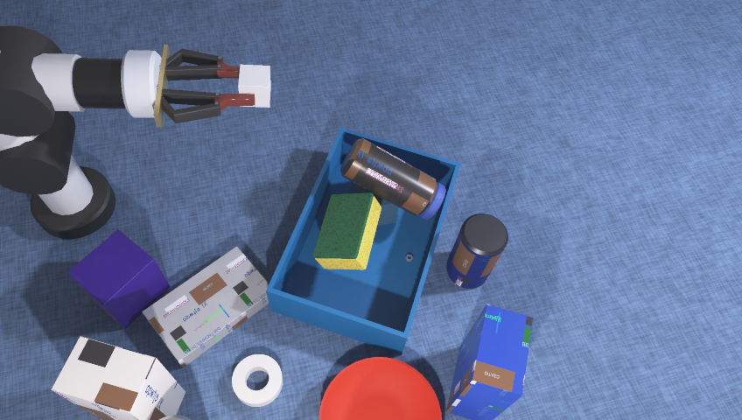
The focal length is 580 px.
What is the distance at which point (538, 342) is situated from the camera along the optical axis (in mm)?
854

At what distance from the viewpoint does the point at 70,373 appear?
2.083ft

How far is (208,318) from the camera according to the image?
0.809m

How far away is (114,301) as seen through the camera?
75.9 centimetres

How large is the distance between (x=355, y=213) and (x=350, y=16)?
533 millimetres

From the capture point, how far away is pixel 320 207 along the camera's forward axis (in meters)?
0.943

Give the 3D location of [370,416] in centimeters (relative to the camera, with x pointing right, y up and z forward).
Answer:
(-0.1, -27.6, 78.2)

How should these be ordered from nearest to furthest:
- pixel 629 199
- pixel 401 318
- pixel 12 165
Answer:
pixel 12 165 → pixel 401 318 → pixel 629 199

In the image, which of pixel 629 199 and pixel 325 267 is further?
pixel 629 199

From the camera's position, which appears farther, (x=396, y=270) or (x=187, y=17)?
(x=187, y=17)

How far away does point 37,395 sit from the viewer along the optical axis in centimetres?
77.3

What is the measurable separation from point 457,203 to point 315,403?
1.286 feet

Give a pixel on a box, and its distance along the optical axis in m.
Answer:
(208, 305), 0.818 m

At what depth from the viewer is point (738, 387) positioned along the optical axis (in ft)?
2.753

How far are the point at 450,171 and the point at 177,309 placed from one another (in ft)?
1.507

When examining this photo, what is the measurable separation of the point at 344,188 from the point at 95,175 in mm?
389

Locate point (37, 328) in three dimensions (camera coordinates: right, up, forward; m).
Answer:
(-0.467, -0.166, 0.818)

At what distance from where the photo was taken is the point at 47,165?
744 mm
